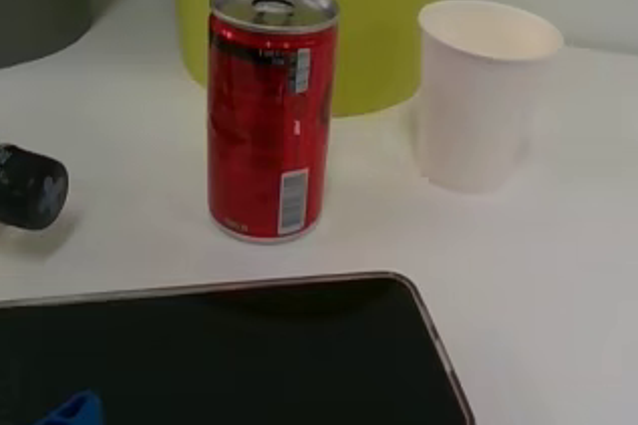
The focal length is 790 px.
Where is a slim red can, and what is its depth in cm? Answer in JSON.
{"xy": [270, 67], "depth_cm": 30.3}
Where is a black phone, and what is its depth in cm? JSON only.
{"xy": [204, 393], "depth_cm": 23.3}
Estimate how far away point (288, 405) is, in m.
0.234
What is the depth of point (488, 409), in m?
0.292
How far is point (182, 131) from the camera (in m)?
0.427
